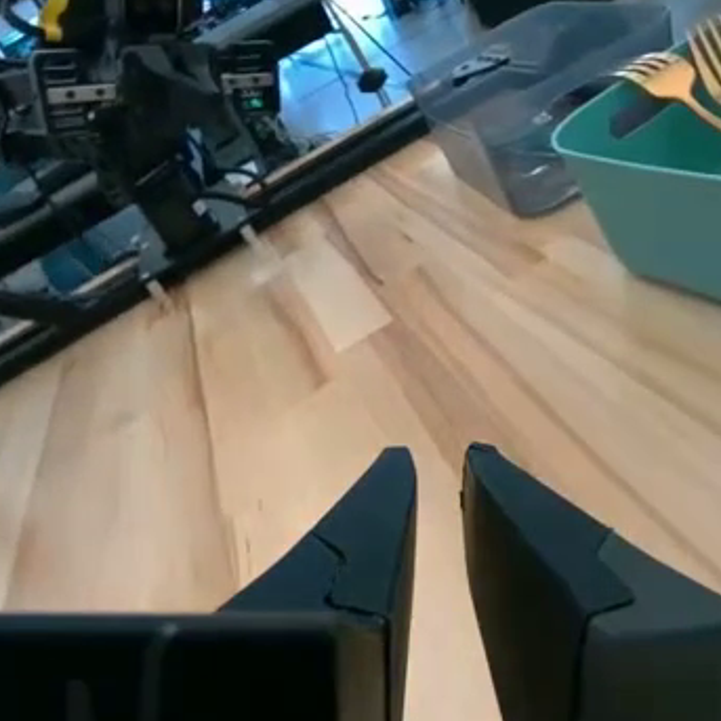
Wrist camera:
the gold fork located at (x=658, y=70) in-plane end effector correction: Right 13.1 centimetres / up 7.0 centimetres
gripper approach offset of the gold fork located at (x=658, y=70): 27.9 centimetres
